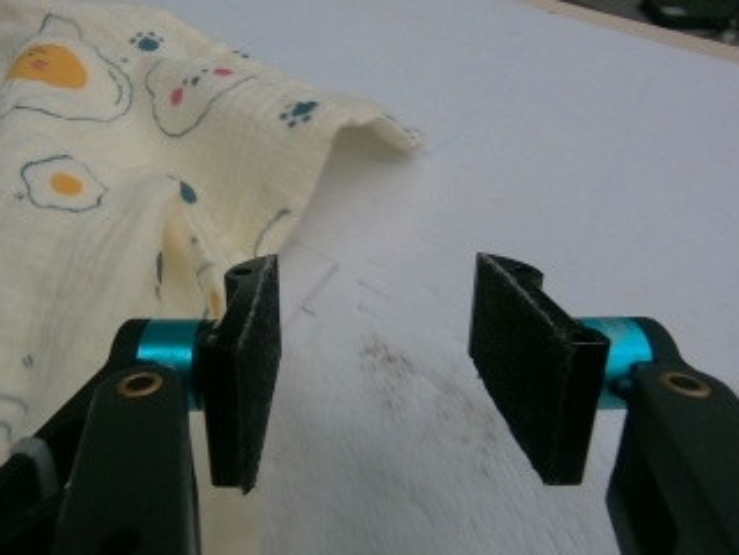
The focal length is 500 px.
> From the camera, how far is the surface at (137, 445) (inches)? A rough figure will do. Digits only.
2
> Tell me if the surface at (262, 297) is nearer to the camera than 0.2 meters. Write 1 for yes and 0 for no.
1
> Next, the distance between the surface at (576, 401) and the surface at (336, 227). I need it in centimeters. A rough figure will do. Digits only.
14
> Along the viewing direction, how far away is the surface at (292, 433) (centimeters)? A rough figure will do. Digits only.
15
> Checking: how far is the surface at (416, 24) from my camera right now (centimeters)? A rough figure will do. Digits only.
32
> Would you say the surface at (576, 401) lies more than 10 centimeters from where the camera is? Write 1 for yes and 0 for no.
0
